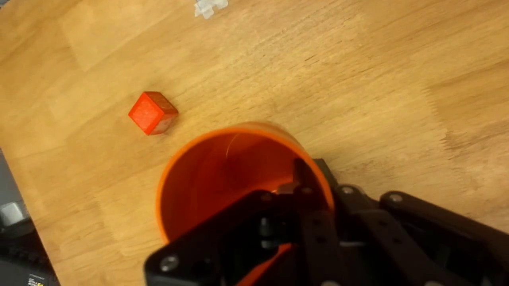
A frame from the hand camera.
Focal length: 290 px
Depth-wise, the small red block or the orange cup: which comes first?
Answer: orange cup
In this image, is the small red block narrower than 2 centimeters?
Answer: No
